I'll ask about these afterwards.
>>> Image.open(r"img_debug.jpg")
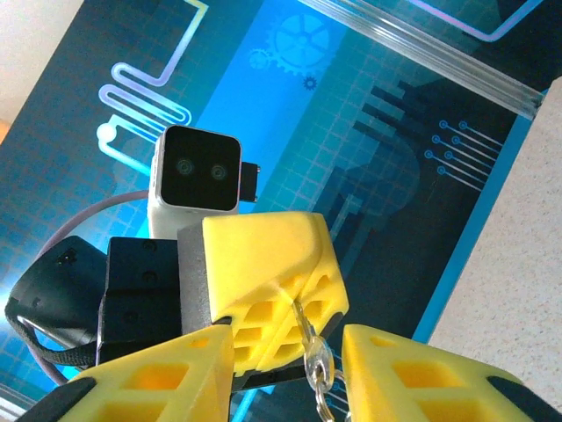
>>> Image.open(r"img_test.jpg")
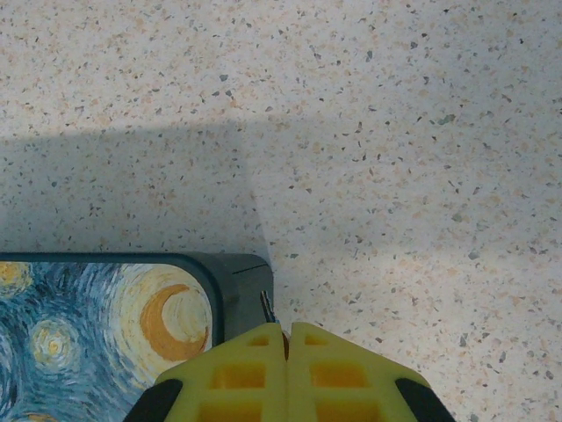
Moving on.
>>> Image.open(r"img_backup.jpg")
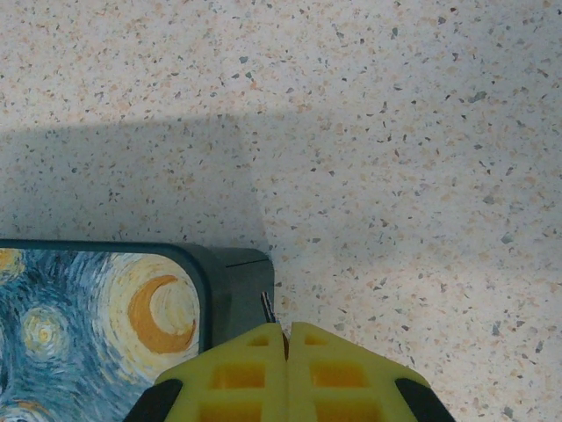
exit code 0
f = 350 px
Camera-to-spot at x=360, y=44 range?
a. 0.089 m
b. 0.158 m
b
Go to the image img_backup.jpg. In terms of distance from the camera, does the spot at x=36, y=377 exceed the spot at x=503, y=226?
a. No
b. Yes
a
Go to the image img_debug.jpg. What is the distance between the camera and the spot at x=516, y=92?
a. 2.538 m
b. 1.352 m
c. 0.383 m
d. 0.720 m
d
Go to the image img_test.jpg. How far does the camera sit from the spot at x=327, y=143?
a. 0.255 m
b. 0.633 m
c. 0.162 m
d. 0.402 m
c
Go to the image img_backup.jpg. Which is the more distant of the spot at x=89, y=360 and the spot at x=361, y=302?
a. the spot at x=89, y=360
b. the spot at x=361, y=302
b
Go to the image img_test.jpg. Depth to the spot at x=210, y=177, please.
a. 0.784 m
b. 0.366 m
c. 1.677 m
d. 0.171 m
d
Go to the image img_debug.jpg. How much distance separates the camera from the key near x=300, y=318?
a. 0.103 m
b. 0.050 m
a
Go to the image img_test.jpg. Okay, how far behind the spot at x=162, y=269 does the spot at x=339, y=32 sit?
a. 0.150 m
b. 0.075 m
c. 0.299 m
b
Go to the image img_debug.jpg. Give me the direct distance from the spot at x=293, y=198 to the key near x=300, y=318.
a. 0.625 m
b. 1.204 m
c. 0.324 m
a
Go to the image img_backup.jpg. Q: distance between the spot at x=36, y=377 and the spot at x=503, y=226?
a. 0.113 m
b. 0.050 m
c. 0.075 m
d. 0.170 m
d
